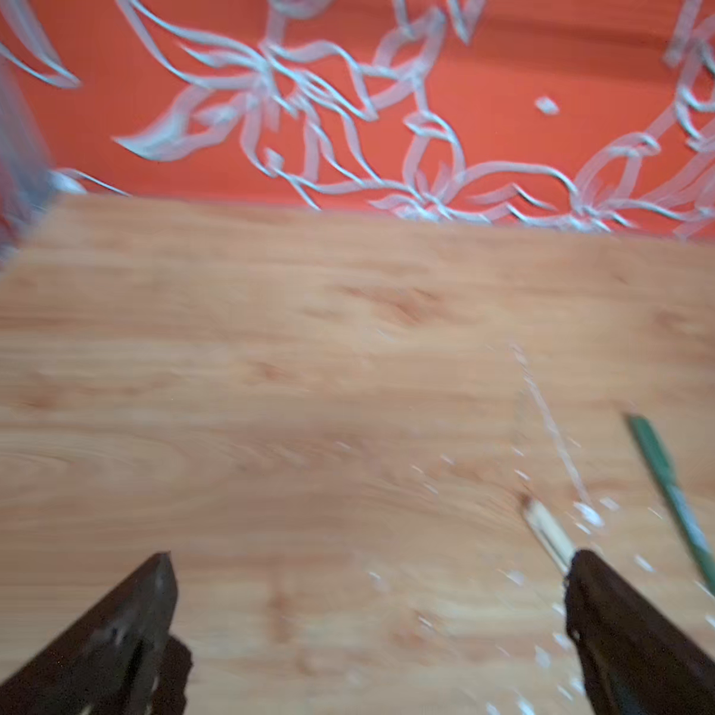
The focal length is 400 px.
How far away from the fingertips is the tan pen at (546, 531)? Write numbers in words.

twenty-seven centimetres

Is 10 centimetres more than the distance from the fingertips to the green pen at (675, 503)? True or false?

false

